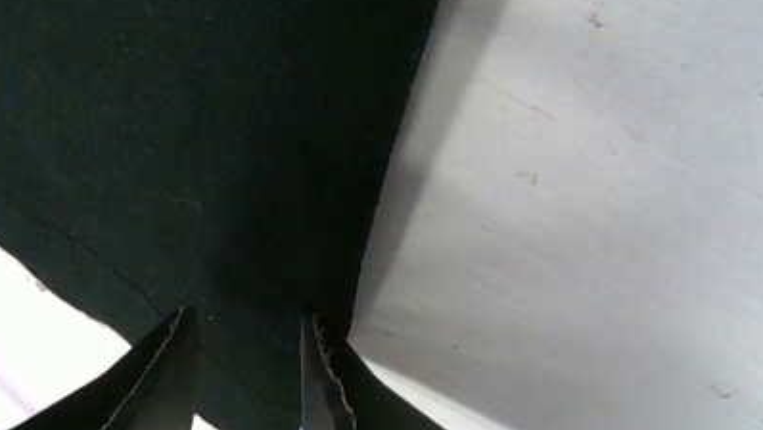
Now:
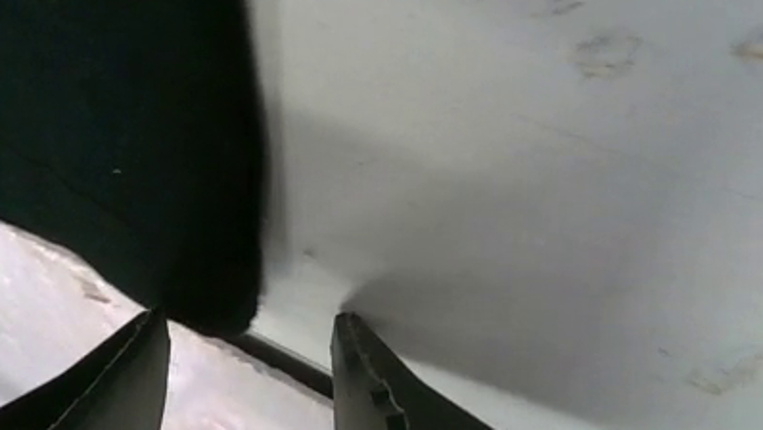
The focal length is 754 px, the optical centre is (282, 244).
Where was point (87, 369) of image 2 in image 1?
on the gripper
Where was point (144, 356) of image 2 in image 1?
on the gripper
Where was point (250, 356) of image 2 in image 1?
out of view
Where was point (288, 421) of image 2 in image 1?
out of view
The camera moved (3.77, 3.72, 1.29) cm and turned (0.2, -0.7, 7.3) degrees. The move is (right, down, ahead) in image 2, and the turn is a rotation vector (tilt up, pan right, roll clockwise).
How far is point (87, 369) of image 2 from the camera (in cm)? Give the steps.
Match in image 1: it moves with the camera, so can't triangulate
Estimated depth ≈ 10.8 cm
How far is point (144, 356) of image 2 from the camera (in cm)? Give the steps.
Match in image 1: it moves with the camera, so can't triangulate
Estimated depth ≈ 12.1 cm
